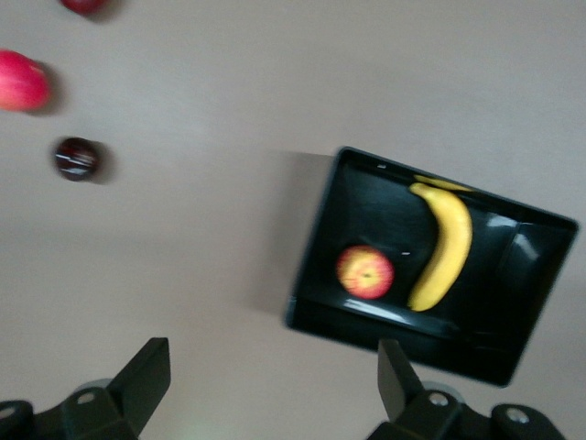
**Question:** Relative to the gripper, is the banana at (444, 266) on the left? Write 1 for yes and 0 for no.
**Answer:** 0

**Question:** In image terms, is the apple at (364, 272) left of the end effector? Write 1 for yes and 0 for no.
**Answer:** 0

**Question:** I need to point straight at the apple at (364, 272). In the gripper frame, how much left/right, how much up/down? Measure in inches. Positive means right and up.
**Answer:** [4.0, -1.2]

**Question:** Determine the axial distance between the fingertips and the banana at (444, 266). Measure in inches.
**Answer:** 13.4

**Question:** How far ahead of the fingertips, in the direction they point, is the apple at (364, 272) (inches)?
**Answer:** 12.3

